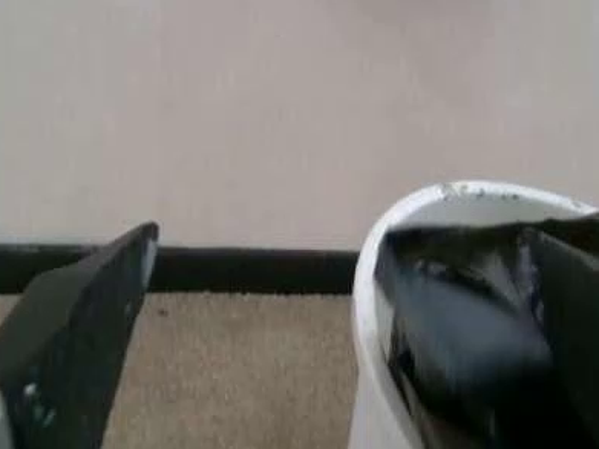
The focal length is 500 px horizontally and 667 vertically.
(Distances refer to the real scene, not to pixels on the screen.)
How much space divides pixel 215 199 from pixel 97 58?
174 mm

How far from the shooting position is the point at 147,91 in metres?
0.535

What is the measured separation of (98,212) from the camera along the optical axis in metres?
0.579

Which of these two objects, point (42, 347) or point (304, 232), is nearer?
point (42, 347)

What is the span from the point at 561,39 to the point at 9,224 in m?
0.669

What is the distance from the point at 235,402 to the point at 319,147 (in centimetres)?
24.1

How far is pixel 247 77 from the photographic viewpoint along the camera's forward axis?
549 mm

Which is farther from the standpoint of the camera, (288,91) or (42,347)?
(288,91)

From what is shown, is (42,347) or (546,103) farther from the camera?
(546,103)

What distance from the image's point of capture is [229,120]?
1.849ft

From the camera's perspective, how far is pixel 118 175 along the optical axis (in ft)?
1.854

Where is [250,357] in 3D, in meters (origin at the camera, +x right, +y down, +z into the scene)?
(-0.056, 0.117, 0.577)

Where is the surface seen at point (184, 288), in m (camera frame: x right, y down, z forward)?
(-0.144, 0.061, 0.628)

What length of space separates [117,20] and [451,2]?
35.8 centimetres

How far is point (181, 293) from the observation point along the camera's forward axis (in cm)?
62.9

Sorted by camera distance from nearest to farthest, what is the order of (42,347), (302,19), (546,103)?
(42,347) < (302,19) < (546,103)

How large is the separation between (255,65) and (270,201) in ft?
0.427

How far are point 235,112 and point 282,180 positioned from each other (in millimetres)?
87

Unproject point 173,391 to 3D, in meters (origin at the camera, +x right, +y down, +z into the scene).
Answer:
(-0.134, 0.134, 0.528)

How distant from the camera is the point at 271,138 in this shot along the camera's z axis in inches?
22.92

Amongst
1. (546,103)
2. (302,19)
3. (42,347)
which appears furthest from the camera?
(546,103)

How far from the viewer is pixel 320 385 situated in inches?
22.36

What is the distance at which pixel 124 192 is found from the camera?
575 mm
